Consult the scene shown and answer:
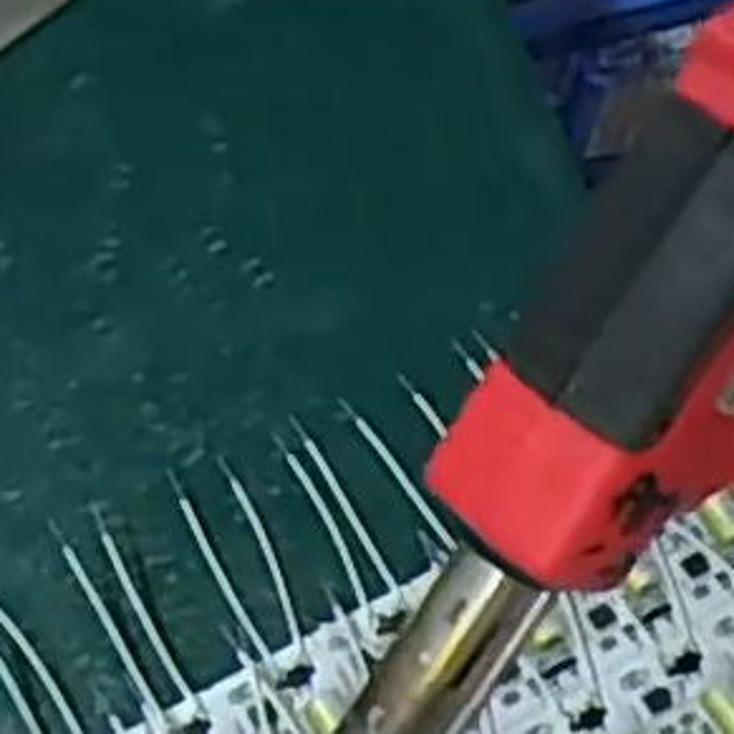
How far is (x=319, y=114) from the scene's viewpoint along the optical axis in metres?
0.374

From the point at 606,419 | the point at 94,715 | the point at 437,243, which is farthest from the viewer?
the point at 437,243

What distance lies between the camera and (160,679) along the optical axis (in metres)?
0.304

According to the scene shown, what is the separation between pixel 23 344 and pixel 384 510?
8.8cm

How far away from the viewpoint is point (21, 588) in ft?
1.026

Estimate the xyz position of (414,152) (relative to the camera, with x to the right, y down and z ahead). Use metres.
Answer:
(0.011, -0.050, 0.370)

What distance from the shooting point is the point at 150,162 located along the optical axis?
364 mm

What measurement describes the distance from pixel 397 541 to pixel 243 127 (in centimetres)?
11.3

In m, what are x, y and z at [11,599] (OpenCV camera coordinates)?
(-0.071, 0.047, 0.312)

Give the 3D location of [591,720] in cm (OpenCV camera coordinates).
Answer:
(4.3, 6.8, 30.2)

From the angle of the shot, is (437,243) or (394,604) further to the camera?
(437,243)

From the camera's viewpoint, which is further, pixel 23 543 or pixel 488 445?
pixel 23 543

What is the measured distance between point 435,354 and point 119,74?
0.346 ft

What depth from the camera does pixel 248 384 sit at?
0.337 meters

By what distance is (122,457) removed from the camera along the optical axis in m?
0.329

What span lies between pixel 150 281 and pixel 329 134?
5.7 cm

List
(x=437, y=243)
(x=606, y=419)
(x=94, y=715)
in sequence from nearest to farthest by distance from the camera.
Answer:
(x=606, y=419)
(x=94, y=715)
(x=437, y=243)

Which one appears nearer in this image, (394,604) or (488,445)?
(488,445)

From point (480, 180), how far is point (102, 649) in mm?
139

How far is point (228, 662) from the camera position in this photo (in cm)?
30.5

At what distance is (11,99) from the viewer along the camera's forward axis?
0.373 metres

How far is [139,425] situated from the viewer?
1.091 feet

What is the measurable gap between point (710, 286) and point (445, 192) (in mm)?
164
